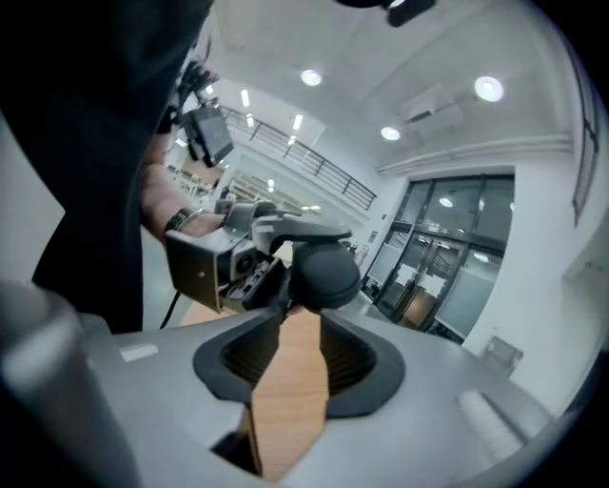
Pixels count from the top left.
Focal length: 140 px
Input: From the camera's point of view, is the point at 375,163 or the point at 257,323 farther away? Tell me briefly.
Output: Probably the point at 375,163.
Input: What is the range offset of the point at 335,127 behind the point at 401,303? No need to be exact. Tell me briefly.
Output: Looks like 112 cm.
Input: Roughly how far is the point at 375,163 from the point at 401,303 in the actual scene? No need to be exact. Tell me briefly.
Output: Around 462 cm.
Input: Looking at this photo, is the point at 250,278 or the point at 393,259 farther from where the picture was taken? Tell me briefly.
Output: The point at 393,259, by depth.
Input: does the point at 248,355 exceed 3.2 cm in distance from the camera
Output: yes
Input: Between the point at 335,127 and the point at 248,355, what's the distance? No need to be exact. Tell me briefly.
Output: It's about 561 cm.
